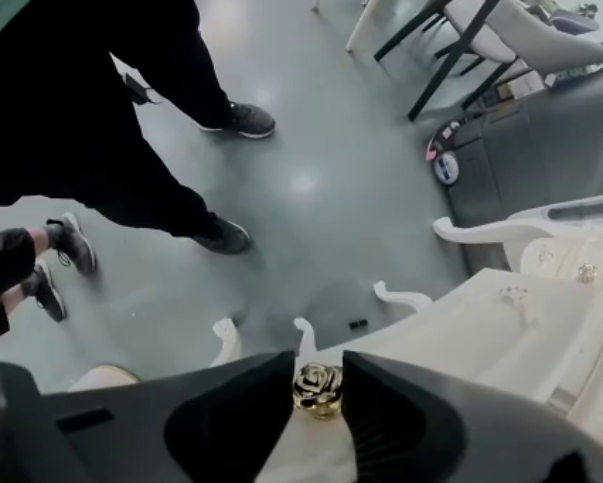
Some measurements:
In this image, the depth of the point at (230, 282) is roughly 74.7 cm.
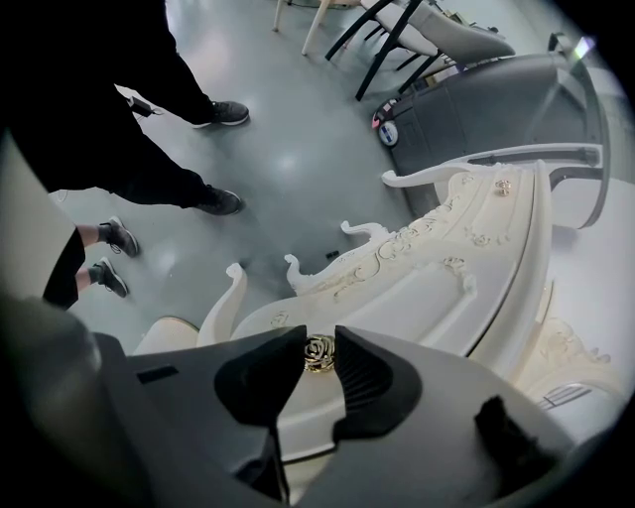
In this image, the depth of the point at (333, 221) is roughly 79.1 cm.
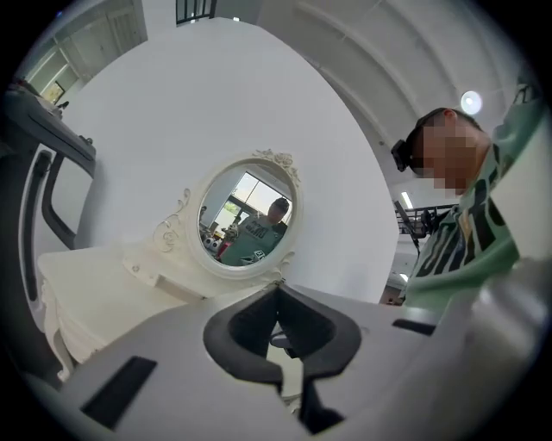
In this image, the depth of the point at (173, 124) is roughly 50.0 cm.
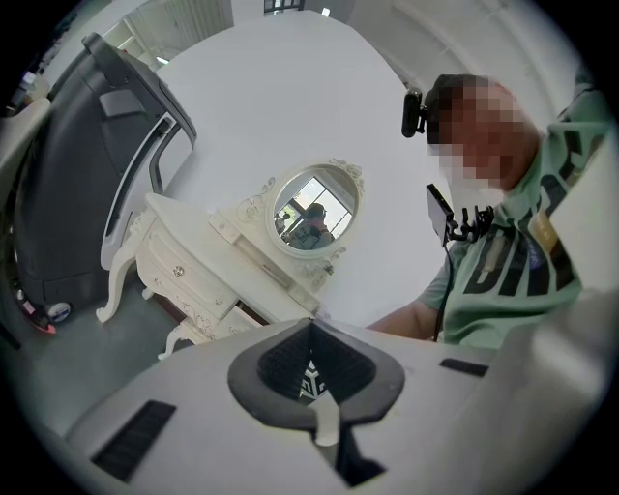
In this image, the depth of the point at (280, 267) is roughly 74.5 cm.
